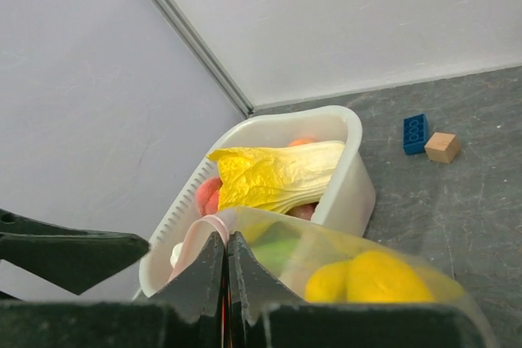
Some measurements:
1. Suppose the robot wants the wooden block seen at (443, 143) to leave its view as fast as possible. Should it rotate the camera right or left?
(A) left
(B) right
(A) left
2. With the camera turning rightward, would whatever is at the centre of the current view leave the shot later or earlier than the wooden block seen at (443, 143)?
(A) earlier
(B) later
(A) earlier
